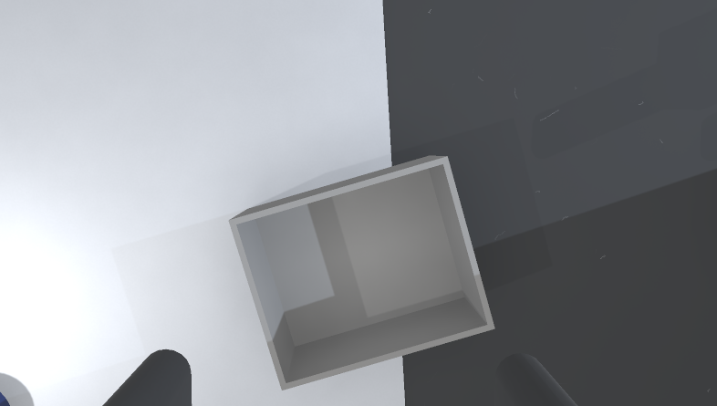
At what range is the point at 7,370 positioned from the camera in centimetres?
27.4

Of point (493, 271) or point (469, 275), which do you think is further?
point (493, 271)

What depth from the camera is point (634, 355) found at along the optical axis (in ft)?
0.932

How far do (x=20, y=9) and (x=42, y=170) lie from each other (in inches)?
3.03

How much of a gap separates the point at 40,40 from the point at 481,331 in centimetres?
24.5

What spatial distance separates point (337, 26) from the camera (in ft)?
0.863

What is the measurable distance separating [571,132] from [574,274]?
72mm

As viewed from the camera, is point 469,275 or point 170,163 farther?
point 170,163

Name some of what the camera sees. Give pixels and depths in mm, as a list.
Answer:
- tray [362, 271]: 271 mm

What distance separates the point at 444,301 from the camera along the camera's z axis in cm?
27.4

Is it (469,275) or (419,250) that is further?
(419,250)

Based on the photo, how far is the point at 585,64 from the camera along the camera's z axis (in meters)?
0.269

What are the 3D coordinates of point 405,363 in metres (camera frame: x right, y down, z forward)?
(0.024, 0.082, 0.281)

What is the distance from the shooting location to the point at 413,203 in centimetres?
26.9

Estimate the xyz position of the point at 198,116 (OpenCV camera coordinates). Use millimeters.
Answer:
(-78, -42, 265)

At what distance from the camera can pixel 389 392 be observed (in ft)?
0.921

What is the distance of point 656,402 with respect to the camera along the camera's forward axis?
0.941ft

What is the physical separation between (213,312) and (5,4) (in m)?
0.179
